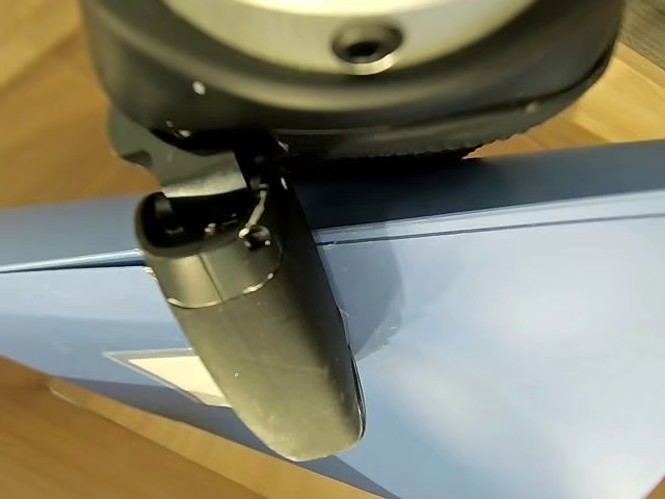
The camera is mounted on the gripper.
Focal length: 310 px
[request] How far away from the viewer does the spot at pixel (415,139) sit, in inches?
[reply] I'd estimate 2.4 in.
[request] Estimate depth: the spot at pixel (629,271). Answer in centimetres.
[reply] 8.7 cm from the camera.
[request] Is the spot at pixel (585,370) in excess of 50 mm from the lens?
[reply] Yes.
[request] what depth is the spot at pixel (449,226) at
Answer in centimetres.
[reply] Around 8.5 cm.
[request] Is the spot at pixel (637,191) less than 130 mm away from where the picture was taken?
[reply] Yes.
